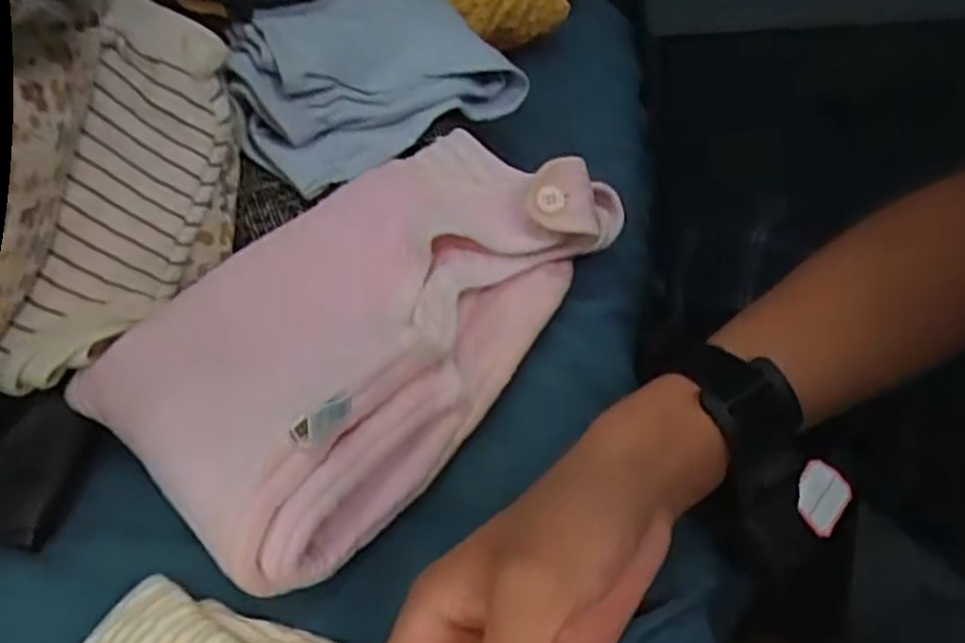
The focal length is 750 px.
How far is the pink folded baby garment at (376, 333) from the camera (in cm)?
37.1
